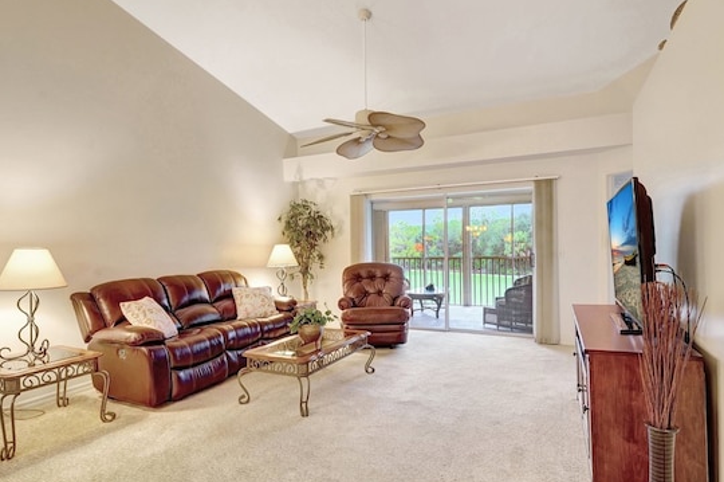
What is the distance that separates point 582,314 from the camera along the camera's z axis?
3042 millimetres

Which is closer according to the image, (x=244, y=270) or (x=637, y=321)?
(x=637, y=321)

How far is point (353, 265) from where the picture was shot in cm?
598

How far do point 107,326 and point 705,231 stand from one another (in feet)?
13.9

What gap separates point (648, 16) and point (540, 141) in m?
1.63

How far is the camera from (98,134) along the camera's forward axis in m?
3.98

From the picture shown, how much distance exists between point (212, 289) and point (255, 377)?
1255mm

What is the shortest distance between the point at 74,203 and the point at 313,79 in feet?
9.67

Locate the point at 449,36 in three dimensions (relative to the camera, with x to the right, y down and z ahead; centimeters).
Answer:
(85, -198, 401)

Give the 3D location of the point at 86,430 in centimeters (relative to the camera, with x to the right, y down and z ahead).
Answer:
(-198, 136, 286)

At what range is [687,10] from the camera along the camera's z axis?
226 cm

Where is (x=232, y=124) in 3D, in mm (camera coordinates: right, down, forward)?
(-1791, -1608, 5620)

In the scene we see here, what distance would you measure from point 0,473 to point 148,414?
0.94 meters

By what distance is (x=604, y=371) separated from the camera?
1.96 m

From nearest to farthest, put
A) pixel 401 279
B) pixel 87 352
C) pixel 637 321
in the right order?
pixel 637 321 → pixel 87 352 → pixel 401 279

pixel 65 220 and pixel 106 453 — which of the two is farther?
pixel 65 220

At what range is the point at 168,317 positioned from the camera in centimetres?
370

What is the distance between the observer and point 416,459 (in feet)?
7.90

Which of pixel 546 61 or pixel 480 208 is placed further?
pixel 480 208

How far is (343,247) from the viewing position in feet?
21.9

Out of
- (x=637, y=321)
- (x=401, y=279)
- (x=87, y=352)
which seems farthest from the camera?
(x=401, y=279)

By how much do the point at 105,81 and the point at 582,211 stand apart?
558 cm

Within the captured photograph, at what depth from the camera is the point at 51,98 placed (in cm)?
359
